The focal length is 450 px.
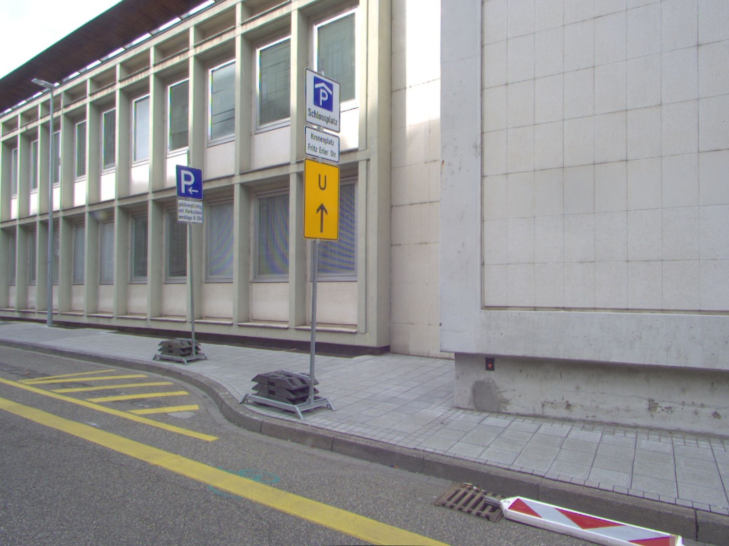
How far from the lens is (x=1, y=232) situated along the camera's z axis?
21331mm

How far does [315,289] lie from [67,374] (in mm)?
4998

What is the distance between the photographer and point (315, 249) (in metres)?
10.5

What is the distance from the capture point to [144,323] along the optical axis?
545 inches

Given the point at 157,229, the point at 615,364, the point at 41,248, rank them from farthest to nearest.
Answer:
the point at 41,248
the point at 157,229
the point at 615,364

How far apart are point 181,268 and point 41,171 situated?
349 inches

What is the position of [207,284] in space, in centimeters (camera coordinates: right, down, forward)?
(-440, 31, 1268)

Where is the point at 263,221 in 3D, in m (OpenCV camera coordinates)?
(-2.65, -1.31, 11.86)

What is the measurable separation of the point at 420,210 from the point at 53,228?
1488 cm

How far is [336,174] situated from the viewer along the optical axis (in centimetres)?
552

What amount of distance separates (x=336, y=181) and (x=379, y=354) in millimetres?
4717

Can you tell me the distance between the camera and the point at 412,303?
9240 millimetres

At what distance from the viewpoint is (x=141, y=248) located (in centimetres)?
1521

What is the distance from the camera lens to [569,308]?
4811mm

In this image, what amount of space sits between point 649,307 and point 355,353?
20.2ft

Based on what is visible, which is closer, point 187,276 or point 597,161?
point 597,161

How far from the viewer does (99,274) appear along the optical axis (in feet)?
52.9

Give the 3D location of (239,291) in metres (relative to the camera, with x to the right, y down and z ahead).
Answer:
(-3.19, 0.47, 11.51)

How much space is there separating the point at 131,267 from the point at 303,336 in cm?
803

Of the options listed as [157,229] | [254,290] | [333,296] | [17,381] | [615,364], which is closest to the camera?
[615,364]

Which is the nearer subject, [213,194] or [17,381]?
[17,381]

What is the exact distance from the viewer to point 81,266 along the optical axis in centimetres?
1709

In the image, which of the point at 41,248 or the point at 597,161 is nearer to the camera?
the point at 597,161
